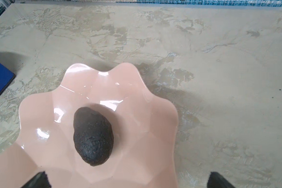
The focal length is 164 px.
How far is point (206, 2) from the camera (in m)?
0.416
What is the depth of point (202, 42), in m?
0.337
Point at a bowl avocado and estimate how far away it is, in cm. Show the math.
Pixel: (93, 135)
Edges: (73, 136), (113, 136)
Span in the image = 113 − 73 = 40 px
Physical span ≈ 5.7 cm
Distance from the camera = focal length × physical span / span in the image = 164 × 5.7 / 40 = 23.4 cm
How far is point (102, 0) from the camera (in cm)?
48.9
